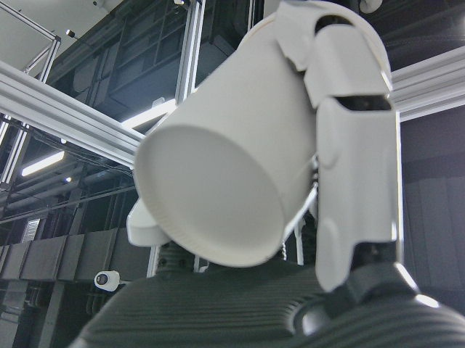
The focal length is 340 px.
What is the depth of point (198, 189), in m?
0.110
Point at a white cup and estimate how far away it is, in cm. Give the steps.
Location: (223, 168)
Edges: (189, 96), (301, 206)
Size in pixels = √((301 − 189)² + (206 − 96)²) = 157 px
Real size ≈ 5.0 cm
Depth = focal length × real size ÷ size in pixels = 340 × 5.0 ÷ 157 = 10.8 cm
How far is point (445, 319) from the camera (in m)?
0.074
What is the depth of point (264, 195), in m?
0.098
